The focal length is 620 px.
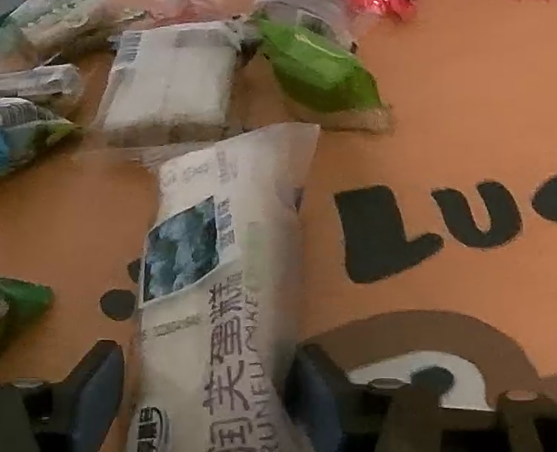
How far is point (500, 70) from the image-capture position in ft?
0.881

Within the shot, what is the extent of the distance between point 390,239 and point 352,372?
51 mm

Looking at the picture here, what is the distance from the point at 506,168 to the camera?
22.6 cm

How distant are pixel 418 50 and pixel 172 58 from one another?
118 mm

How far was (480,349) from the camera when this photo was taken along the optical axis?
174 mm

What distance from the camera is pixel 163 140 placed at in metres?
0.225

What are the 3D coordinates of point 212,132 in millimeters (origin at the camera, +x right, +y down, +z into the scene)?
(-24, -34, 224)

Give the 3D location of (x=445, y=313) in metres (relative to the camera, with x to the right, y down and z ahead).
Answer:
(0.051, 0.026, 0.184)

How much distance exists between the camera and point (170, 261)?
5.91 inches

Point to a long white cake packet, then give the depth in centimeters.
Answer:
(216, 316), 13.4 centimeters

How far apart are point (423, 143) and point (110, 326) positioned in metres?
0.134

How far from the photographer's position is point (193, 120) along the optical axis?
22.1cm

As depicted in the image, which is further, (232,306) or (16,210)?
(16,210)

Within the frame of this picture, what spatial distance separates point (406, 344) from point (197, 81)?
0.405 feet

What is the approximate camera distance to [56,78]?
246 millimetres

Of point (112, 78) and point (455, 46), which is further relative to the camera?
point (455, 46)

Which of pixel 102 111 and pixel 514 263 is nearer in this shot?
pixel 514 263

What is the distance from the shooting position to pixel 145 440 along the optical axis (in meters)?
0.121
